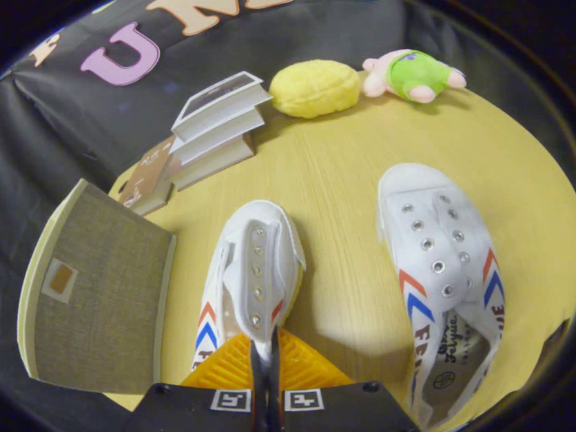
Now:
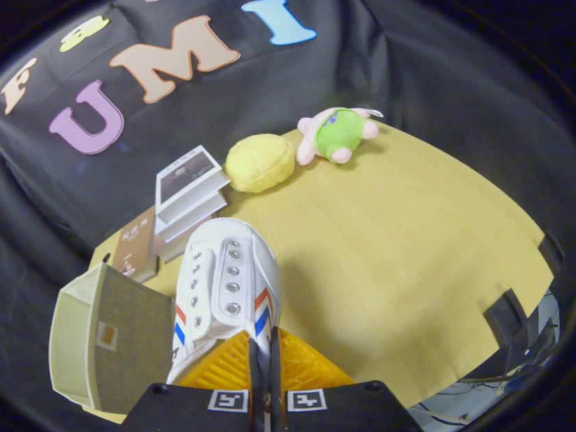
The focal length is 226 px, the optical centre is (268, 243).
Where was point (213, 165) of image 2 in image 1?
[253, 80]
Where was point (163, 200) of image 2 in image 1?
[185, 115]
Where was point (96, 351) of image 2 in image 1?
[39, 301]
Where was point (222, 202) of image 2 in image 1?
[259, 121]
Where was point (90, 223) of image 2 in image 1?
[117, 151]
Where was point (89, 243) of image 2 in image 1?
[113, 171]
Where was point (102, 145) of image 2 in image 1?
[135, 76]
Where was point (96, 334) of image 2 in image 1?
[45, 277]
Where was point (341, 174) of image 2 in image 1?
[417, 117]
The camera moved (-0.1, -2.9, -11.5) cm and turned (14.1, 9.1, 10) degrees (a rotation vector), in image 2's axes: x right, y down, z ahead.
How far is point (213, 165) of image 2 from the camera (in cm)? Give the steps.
Same point in image 1: (253, 80)
Lens distortion: too large to triangulate
Depth ~ 44.9 cm
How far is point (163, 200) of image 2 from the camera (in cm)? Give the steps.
Same point in image 1: (185, 115)
Lens distortion: too large to triangulate
Depth ~ 44.5 cm
